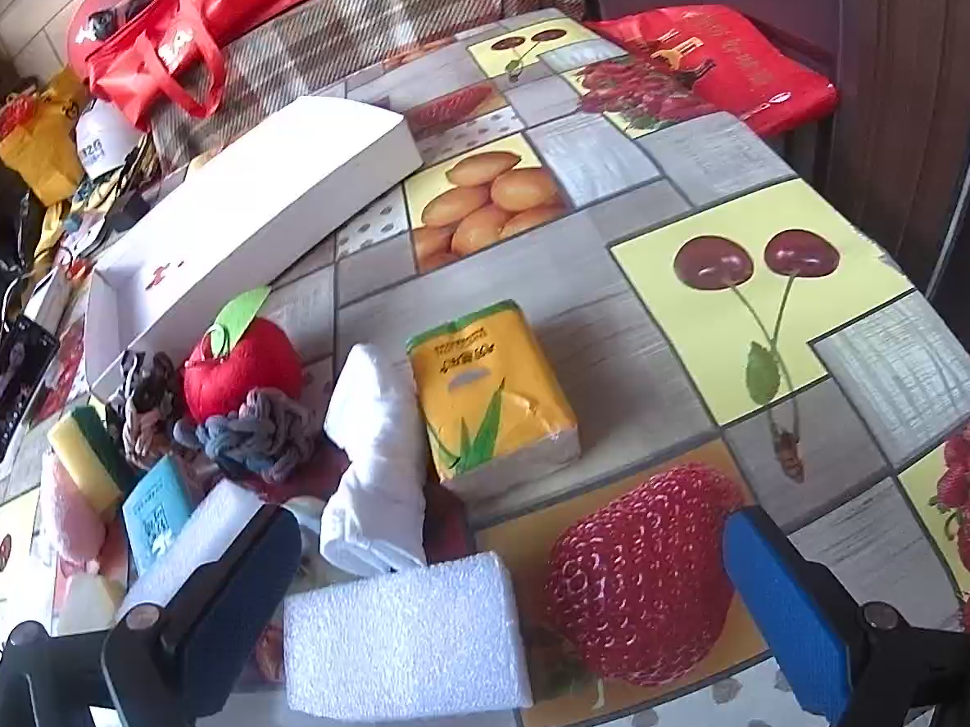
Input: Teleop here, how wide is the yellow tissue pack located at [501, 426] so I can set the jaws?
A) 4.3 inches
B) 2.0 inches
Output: B
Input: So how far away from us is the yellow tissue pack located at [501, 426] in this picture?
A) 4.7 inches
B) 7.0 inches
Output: B
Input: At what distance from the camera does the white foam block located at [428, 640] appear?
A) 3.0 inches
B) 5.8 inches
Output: B
